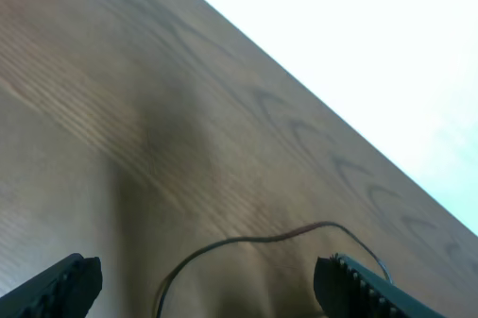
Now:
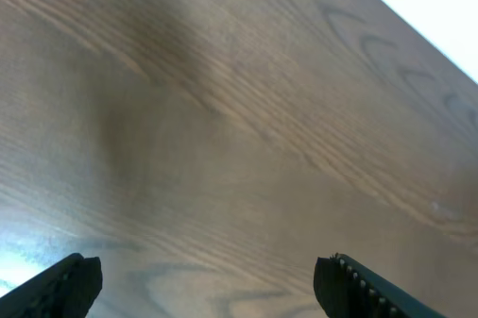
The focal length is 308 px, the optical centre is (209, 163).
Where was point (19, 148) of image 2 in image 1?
hidden
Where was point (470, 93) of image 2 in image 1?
[471, 244]
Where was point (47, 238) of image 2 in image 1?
out of view
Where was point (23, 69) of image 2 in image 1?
[84, 196]
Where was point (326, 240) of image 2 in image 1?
out of view
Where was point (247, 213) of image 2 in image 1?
out of view
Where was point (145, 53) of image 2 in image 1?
[185, 189]
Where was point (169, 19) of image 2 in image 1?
[208, 162]
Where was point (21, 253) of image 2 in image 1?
out of view
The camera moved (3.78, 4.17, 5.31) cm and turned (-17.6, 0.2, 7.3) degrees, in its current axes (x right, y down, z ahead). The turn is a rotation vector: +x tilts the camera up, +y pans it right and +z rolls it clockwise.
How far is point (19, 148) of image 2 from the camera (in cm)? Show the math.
Same point in image 1: hidden, so can't triangulate
Depth by eye ~ 30.3 cm
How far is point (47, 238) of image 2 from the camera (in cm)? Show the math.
Same point in image 1: out of view, so can't triangulate
Depth by eye ~ 30.8 cm
